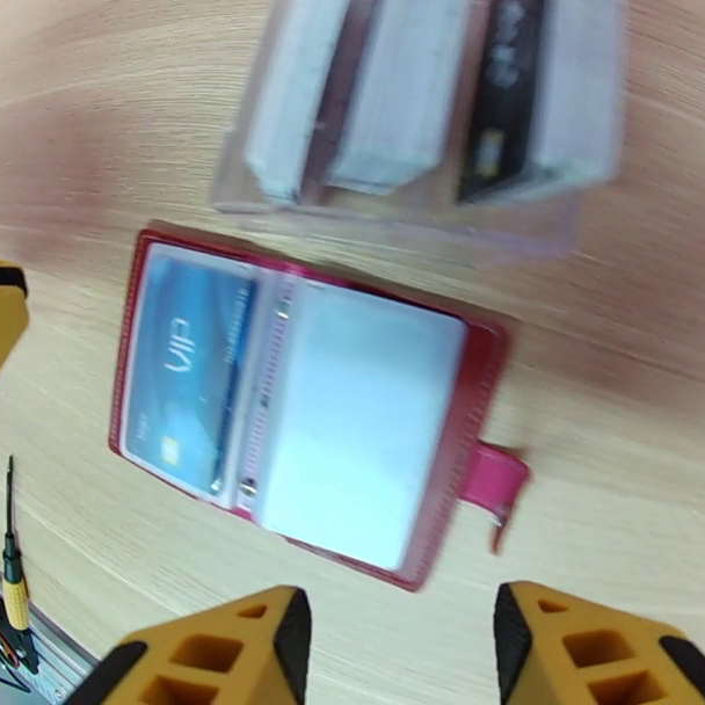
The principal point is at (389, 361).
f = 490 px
(1) From the gripper's fingertips, what is the position of the red wallet, in metres? Axes: x right, y down, z forward.
Solution: (-0.032, -0.036, 0.079)
